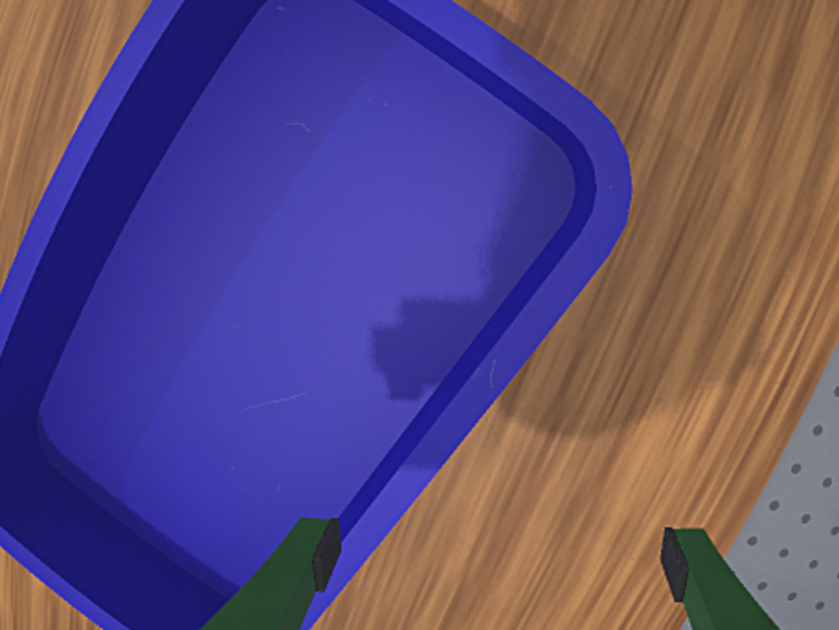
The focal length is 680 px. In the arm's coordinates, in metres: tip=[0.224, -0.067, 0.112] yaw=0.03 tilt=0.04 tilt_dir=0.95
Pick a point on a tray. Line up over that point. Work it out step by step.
Tray: pixel (274, 278)
Spot straight below the gripper: (499, 427)
Offset right in the image ~ -0.063 m
Offset up in the image ~ 0.043 m
Image right, in the arm's axes = (cos(yaw), sin(yaw)) = (cos(0.03), sin(0.03)) = (1.000, 0.030)
Image up, in the arm's axes = (-sin(yaw), cos(yaw)) = (-0.030, 1.000)
Move = offset right * image right + offset up * image up = -0.063 * (1.000, 0.030) + 0.043 * (-0.030, 1.000) = (-0.064, 0.041) m
New position = tip + move = (0.224, -0.067) + (-0.064, 0.041) = (0.160, -0.026) m
Length of the move = sqrt((-0.064)**2 + 0.041**2) = 0.076 m
Already lined up (within 0.02 m)? 0.076 >= 0.02, so no
